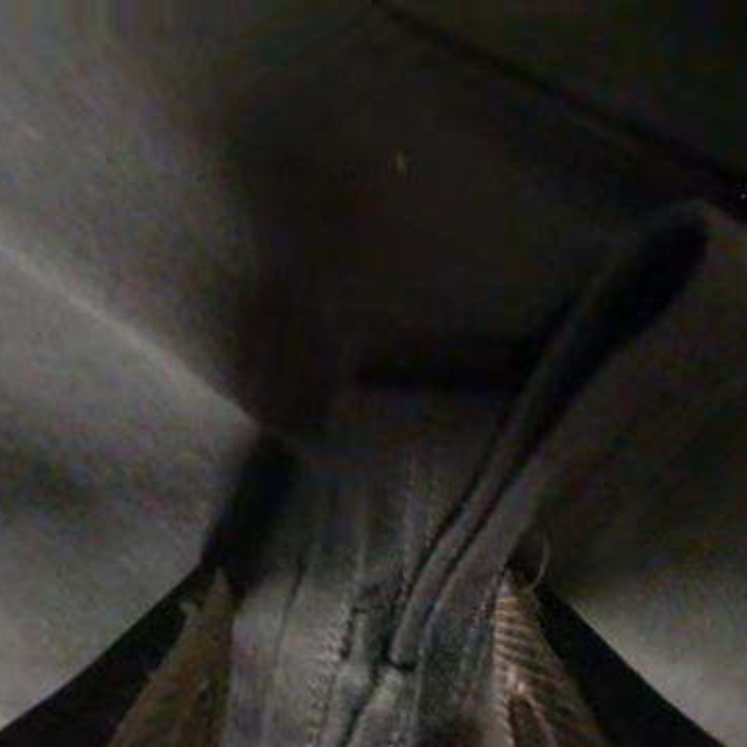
how far is the hand from the dark fabric at <393, 604> at the finger tips
I need it in centimeters. 0.5
